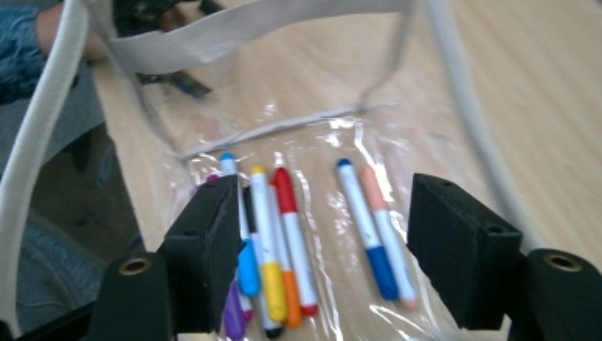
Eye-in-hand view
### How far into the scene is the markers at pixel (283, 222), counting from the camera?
Approx. 30.3 centimeters

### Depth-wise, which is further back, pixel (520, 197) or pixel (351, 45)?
Pixel (351, 45)

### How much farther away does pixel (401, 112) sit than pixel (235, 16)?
Approx. 15.7 centimeters

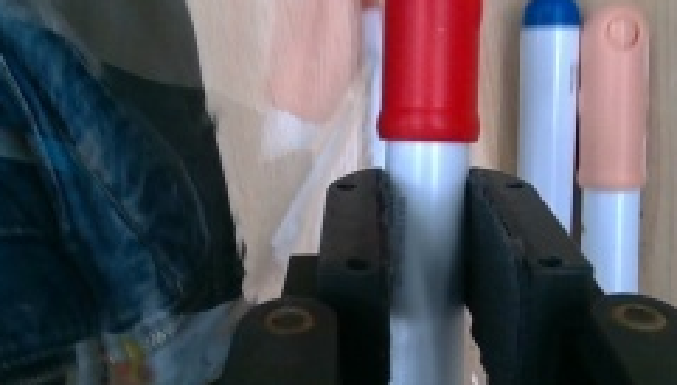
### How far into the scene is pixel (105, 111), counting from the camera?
Approx. 26.3 centimeters

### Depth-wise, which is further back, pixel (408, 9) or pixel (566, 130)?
Pixel (566, 130)

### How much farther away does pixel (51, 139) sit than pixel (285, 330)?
Approx. 18.5 centimeters

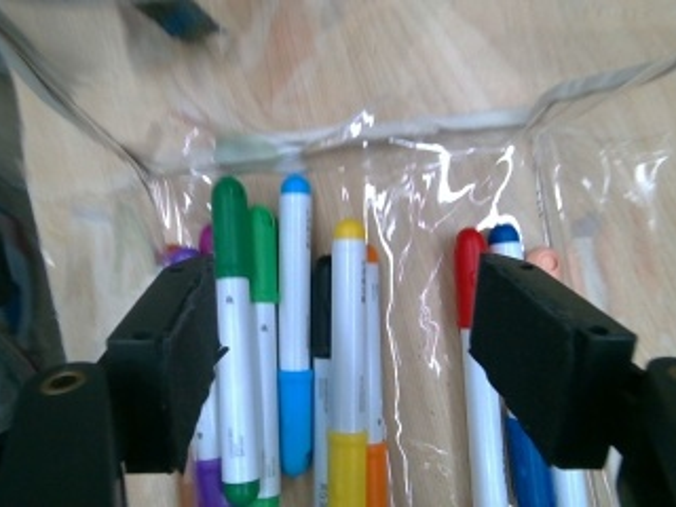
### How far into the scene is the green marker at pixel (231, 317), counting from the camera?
Approx. 19.2 centimeters

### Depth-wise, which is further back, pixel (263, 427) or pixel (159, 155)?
Pixel (159, 155)

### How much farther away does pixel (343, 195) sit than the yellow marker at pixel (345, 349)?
Approx. 3.1 centimeters

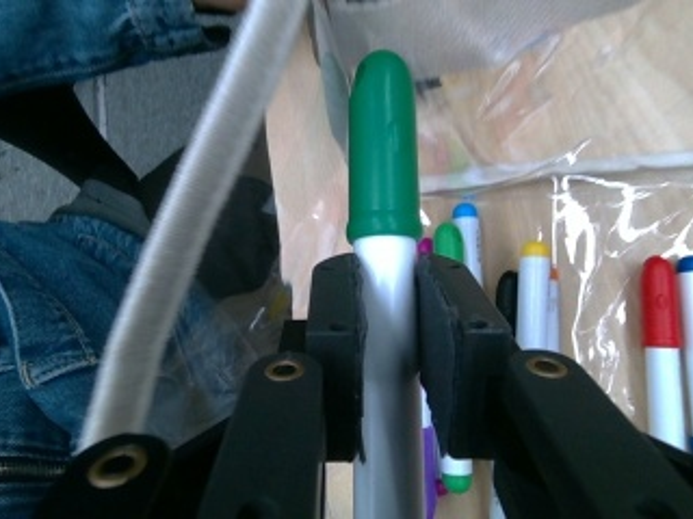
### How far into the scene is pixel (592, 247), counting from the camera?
Approx. 25.9 centimeters

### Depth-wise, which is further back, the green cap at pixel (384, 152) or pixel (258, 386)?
The green cap at pixel (384, 152)

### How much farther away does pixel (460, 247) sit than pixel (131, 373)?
Approx. 16.8 centimeters

